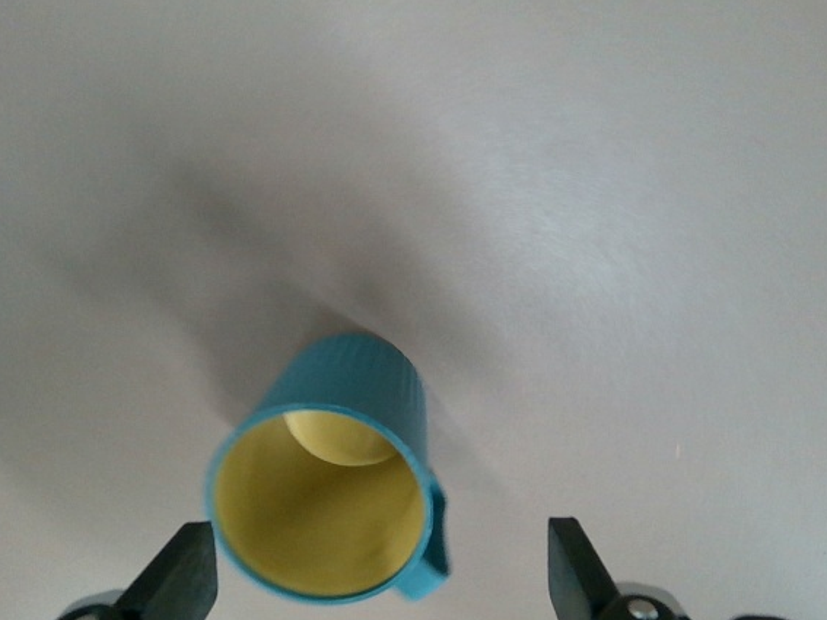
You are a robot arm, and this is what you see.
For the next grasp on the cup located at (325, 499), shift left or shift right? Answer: Pretty sure it's left.
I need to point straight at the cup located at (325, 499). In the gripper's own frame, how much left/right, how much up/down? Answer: Go 1.2 in to the left and 1.3 in down.
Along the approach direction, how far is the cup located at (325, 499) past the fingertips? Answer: 3.7 in or so.
